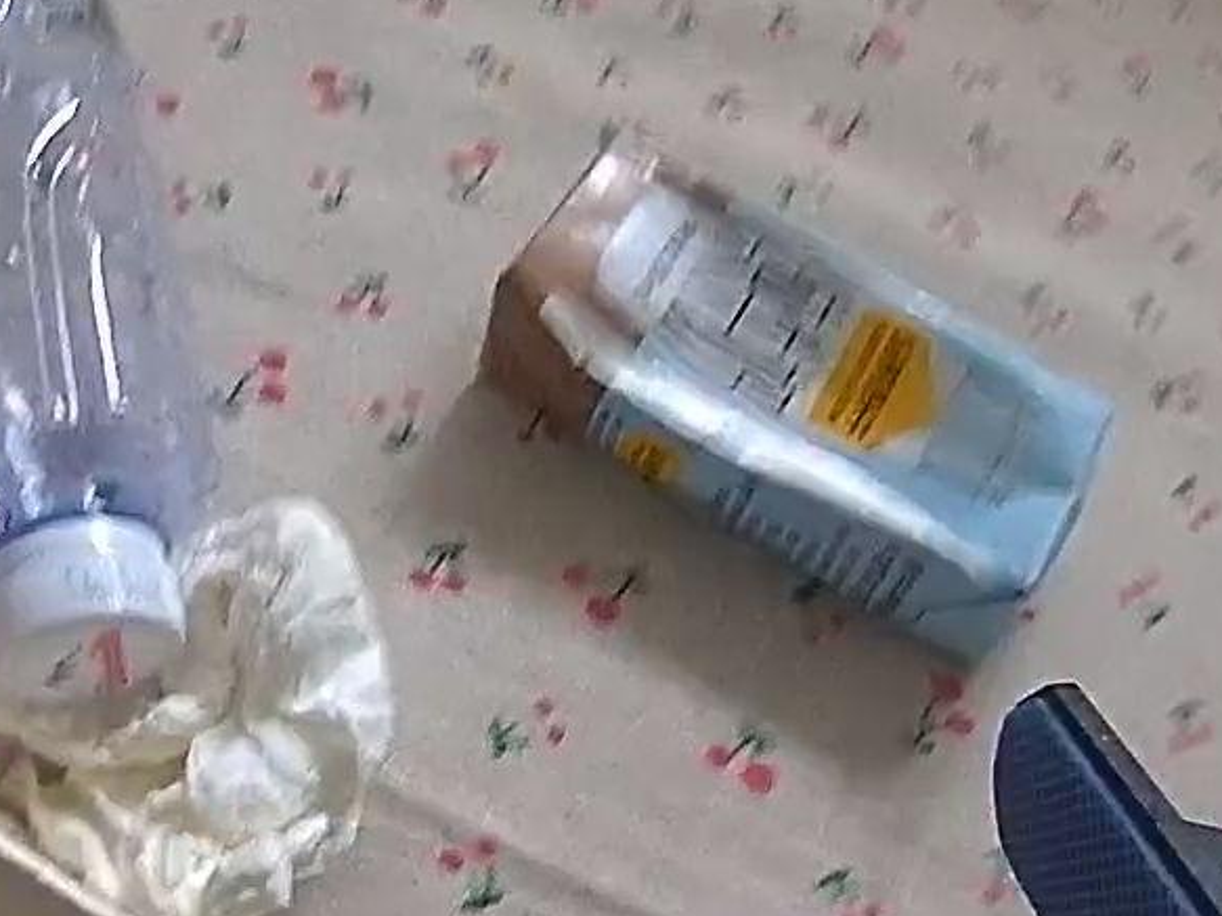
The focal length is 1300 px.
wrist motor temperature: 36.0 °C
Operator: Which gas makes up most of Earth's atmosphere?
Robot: nitrogen
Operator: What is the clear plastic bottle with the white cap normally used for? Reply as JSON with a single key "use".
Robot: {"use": "holding liquids such as water"}
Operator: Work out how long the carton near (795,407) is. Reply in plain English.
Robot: 5 inches.
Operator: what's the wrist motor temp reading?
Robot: 36.0 °C
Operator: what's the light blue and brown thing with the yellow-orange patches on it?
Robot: It's a carton lying on its side.
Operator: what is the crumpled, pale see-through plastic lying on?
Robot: a beige cloth with a cherry print
